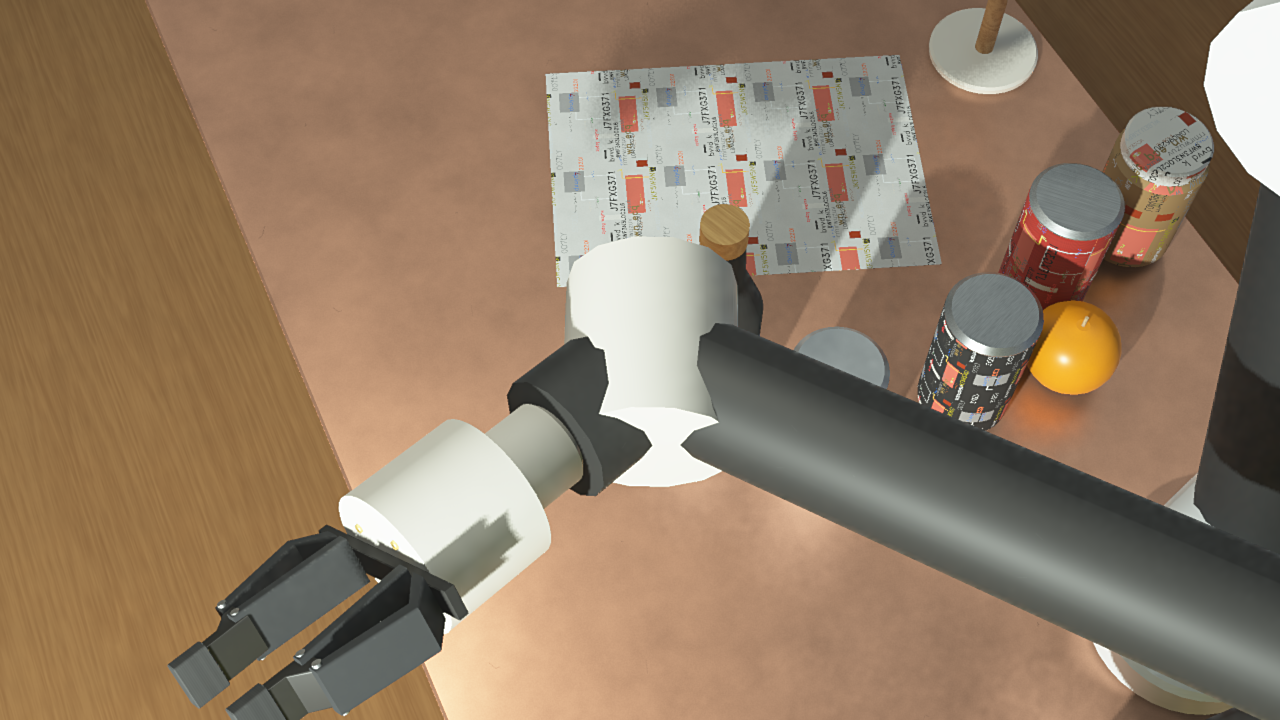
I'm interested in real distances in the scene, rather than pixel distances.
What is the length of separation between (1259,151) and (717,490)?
1.699 feet

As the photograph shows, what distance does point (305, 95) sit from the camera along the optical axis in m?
1.266

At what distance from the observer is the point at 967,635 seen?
1.038 m

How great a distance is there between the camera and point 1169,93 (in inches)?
86.35

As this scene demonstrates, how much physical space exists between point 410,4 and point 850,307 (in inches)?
18.43

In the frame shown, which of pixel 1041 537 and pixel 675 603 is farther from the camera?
pixel 675 603

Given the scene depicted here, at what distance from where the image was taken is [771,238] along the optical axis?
47.13 inches

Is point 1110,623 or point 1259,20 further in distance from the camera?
point 1110,623

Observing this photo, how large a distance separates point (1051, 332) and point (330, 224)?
55.3 cm

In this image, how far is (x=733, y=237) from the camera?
36.19 inches

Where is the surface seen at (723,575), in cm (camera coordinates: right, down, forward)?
(5.8, 14.9, 105.9)

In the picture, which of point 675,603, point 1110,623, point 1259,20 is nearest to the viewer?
point 1259,20

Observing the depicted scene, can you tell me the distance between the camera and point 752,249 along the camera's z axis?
1.192 metres

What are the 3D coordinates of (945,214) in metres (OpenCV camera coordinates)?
(0.240, -0.115, 1.209)

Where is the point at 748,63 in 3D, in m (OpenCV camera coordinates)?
(0.091, -0.248, 1.284)

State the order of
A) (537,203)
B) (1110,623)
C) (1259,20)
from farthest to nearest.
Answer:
1. (537,203)
2. (1110,623)
3. (1259,20)

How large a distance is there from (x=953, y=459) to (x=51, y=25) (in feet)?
6.277

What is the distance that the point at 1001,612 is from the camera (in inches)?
41.19

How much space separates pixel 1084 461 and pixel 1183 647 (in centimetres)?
44.5

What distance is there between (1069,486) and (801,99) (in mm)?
630

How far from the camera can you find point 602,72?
1.279 meters

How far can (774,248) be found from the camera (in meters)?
1.192

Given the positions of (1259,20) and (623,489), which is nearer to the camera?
(1259,20)
